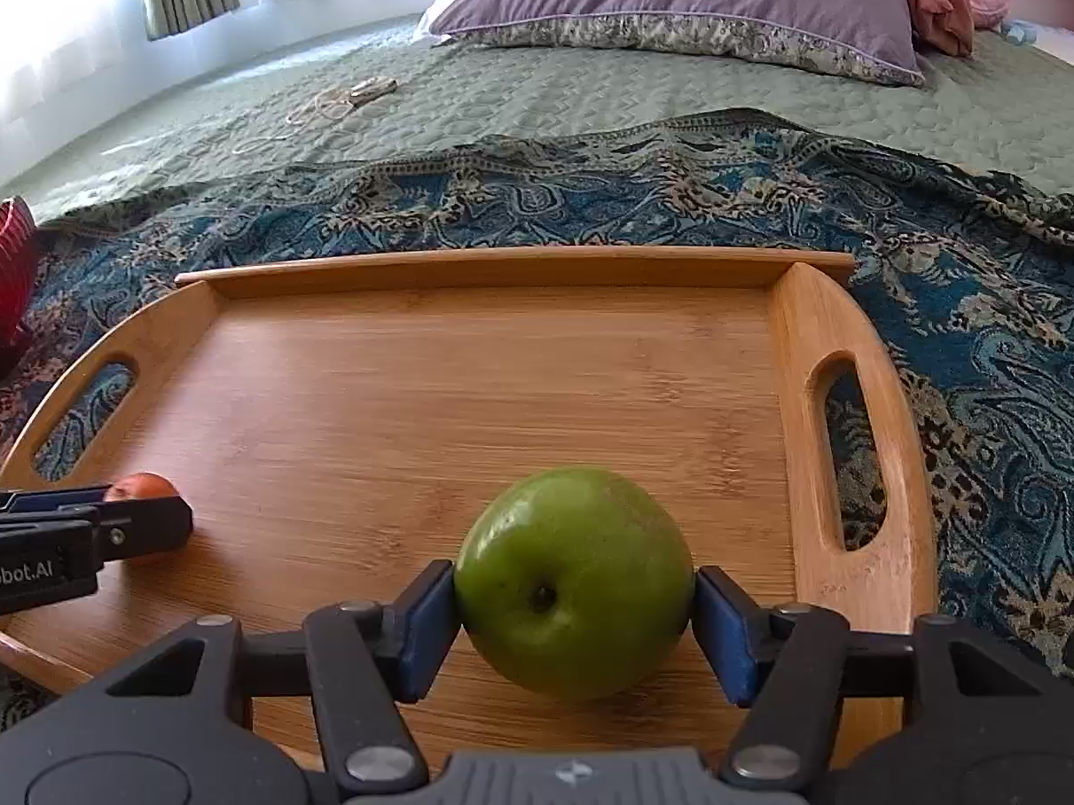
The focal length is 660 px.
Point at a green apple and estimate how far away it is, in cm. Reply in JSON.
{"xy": [576, 582], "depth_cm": 11.7}
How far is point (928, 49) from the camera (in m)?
0.712
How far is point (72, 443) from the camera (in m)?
0.265
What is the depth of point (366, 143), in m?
0.566
